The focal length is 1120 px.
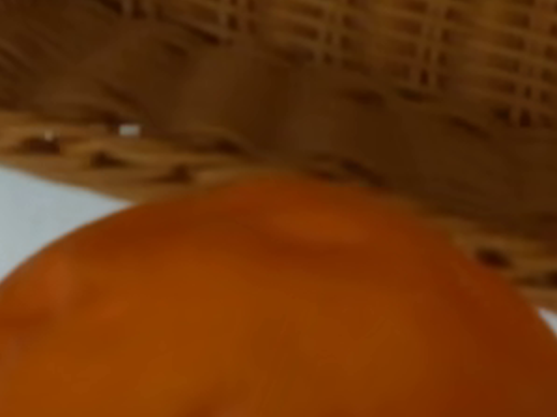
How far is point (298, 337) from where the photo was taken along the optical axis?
3.54 inches

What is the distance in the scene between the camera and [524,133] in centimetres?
27.6

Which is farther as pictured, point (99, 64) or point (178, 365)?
point (99, 64)

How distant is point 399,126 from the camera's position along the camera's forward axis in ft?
0.85

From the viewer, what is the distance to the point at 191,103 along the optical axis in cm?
24.3

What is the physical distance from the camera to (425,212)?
0.742 feet

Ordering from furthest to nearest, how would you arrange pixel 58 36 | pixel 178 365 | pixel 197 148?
pixel 58 36 → pixel 197 148 → pixel 178 365

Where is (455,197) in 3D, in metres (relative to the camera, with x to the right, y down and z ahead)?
(0.036, -0.002, 0.236)

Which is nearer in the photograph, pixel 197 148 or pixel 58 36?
pixel 197 148

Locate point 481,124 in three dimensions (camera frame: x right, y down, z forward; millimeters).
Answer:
(49, -20, 274)

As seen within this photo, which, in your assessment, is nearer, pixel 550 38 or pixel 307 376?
pixel 307 376

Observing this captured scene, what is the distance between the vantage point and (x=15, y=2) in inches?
10.41

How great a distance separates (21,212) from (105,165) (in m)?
0.08

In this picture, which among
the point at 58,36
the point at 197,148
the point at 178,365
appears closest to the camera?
the point at 178,365

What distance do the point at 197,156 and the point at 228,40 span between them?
0.07m

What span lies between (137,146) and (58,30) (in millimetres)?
53

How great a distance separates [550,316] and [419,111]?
2.63 inches

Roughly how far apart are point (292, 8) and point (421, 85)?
37 millimetres

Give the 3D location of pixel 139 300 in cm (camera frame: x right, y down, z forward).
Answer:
(-1.1, 0.8, 9.3)

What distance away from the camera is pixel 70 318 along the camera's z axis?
0.309 feet

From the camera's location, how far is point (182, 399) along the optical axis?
87mm

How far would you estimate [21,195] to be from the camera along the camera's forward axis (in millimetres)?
298
